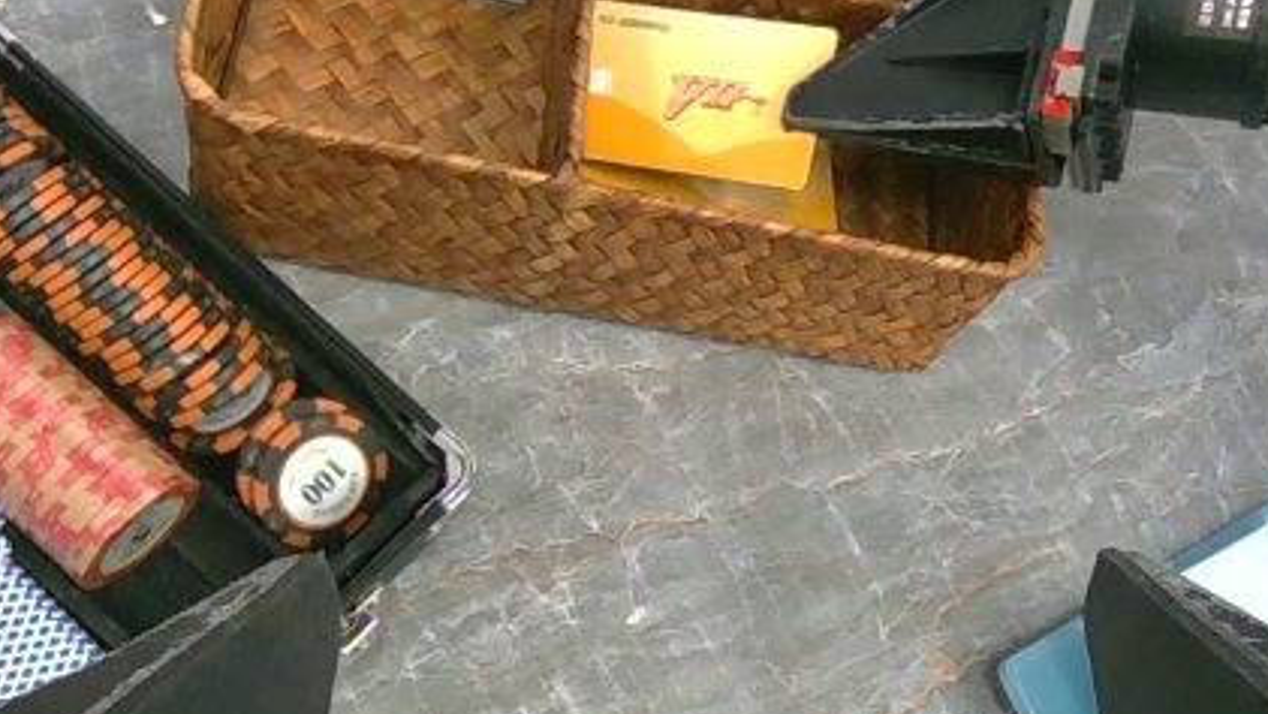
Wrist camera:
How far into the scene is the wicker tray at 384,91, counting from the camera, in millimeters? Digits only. 446
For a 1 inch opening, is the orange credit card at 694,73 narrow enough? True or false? false
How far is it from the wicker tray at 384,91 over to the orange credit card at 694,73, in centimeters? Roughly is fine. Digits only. 11
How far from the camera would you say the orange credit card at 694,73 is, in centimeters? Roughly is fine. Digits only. 42
